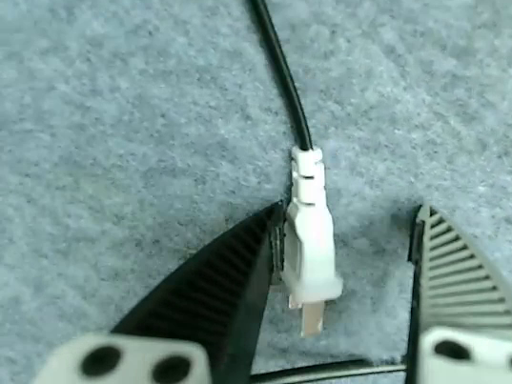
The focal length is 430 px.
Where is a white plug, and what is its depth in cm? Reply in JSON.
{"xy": [310, 276], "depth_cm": 12.0}
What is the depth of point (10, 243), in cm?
13.8
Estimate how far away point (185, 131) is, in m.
0.118
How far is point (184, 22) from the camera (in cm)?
10.5
